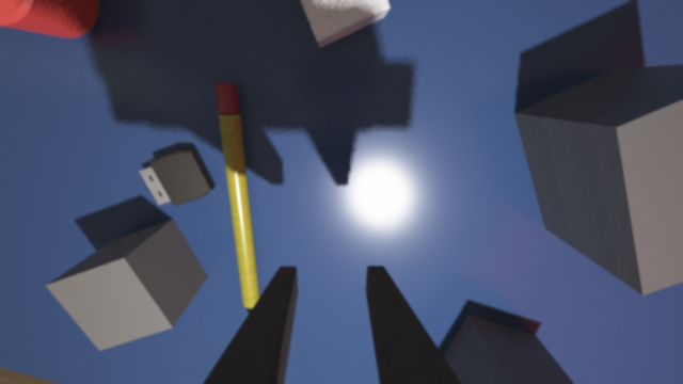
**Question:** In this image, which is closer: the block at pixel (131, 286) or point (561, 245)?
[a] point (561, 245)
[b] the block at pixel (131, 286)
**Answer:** [b] the block at pixel (131, 286)

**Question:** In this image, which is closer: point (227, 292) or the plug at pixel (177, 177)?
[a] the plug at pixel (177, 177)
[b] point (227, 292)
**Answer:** [a] the plug at pixel (177, 177)

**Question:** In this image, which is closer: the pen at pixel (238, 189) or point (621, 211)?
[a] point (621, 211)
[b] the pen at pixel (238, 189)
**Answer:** [a] point (621, 211)

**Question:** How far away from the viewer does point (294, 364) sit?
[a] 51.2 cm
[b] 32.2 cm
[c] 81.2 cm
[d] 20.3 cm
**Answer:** [d] 20.3 cm

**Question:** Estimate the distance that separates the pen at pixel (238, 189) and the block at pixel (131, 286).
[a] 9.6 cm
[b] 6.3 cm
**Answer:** [b] 6.3 cm

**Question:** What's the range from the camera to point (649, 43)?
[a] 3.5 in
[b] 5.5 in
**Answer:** [b] 5.5 in

